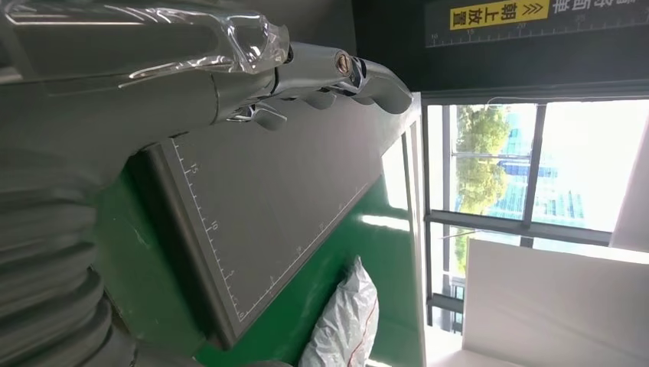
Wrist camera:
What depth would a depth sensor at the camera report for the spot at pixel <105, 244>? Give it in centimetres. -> 21.7
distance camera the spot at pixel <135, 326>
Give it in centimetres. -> 23.7
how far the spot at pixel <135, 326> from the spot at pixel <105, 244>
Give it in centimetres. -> 6.7
